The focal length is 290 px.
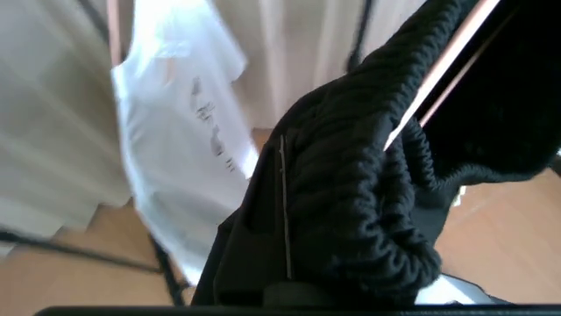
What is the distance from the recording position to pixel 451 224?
121.7 centimetres

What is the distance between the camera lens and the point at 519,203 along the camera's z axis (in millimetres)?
1233

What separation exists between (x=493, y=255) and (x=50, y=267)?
1926 mm

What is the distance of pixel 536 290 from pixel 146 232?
1626mm

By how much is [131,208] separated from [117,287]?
1.146 feet

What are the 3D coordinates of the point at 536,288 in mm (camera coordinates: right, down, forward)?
(991, 494, 1082)

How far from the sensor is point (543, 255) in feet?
3.703

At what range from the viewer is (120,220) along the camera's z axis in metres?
1.349

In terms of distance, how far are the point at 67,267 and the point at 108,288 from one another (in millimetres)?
242

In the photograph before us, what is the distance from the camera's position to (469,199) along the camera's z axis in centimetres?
125.9

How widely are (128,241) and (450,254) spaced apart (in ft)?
4.636

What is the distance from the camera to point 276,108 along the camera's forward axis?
130.4 cm

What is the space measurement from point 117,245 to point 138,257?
0.121 m

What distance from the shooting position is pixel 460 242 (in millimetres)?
1183

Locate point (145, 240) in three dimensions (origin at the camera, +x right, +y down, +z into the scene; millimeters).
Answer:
(-610, 372, 1302)

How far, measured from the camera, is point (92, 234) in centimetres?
132.7

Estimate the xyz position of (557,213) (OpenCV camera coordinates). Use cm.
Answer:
(118.4, 23.0, 119.5)

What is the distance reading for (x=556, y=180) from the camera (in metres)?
1.262
